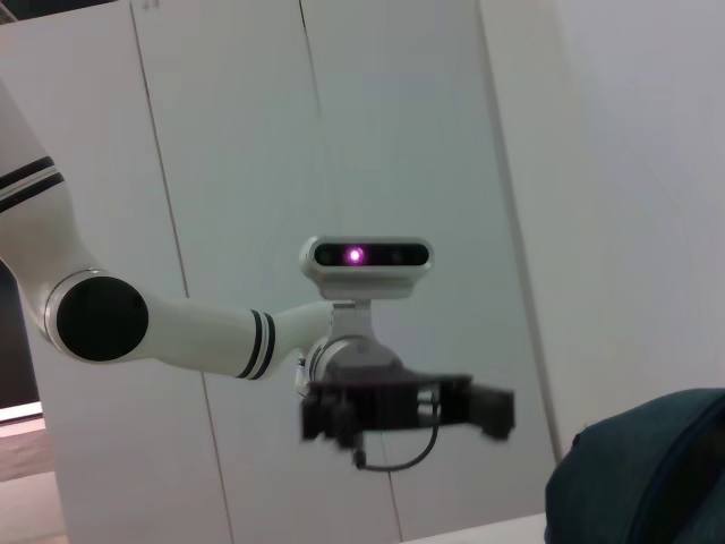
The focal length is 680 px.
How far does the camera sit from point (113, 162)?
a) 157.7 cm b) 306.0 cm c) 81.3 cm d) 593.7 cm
a
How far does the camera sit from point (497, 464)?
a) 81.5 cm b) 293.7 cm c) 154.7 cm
c
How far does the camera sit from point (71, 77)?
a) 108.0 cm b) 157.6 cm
b
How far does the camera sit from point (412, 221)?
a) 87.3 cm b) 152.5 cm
b
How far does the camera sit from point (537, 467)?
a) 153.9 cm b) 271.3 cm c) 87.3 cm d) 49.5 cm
a
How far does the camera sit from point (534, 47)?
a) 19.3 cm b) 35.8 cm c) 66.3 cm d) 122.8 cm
d
